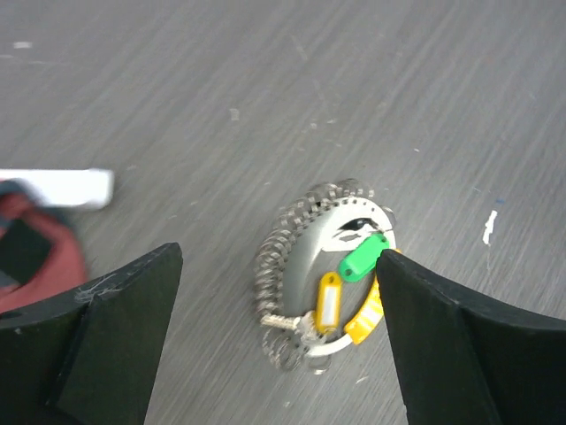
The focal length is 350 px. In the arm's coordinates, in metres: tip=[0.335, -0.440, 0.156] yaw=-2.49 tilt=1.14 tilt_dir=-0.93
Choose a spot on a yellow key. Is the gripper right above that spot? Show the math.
Yellow key: at (327, 316)
Going straight down, the gripper lands at: (274, 277)
Error right in the image ≈ 0.042 m
Error up in the image ≈ -0.031 m
Image right, in the arm's axes = (cos(yaw), sin(yaw)) = (cos(-2.49), sin(-2.49)) = (-0.795, -0.606)
Image up, in the arm's axes = (-sin(yaw), cos(yaw)) = (0.606, -0.795)
Move = error right × image right + error up × image up = 0.042 × (-0.795, -0.606) + (-0.031) × (0.606, -0.795) = (-0.052, -0.001) m
Target = tip + move = (0.335, -0.440) + (-0.052, -0.001) = (0.283, -0.441) m
Length of the move = √((-0.052)² + (-0.001)²) = 0.052 m
Lined up (within 0.02 m)? 0.052 ≥ 0.02, so no
